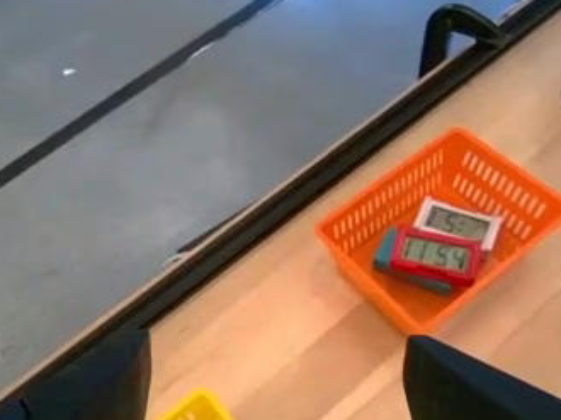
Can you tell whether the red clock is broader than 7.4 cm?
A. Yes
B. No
B
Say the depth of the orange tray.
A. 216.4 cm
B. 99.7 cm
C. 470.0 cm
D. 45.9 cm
D
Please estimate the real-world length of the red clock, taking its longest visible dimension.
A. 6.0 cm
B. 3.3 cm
A
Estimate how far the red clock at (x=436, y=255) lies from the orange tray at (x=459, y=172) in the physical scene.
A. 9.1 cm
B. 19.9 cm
A
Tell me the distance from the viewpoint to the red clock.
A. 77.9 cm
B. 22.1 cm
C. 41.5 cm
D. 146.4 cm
C
